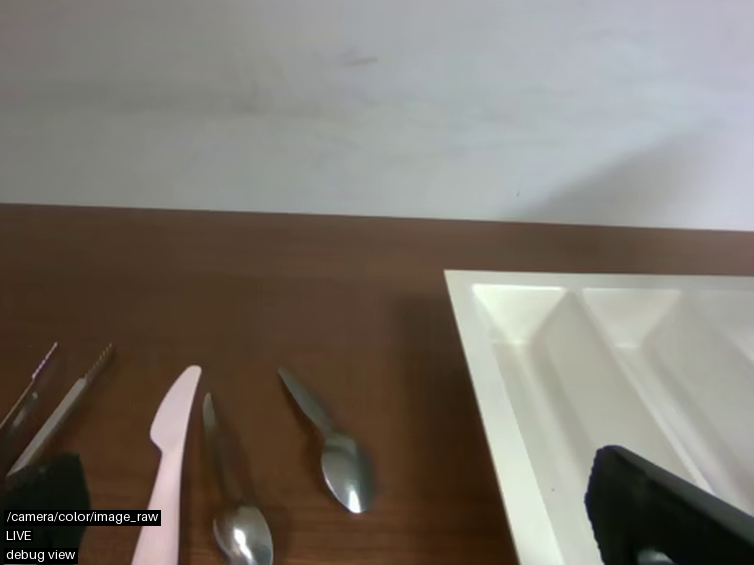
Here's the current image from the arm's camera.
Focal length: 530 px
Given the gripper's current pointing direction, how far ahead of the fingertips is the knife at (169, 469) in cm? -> Roughly 15.5 centimetres.
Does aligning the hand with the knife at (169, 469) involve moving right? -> no
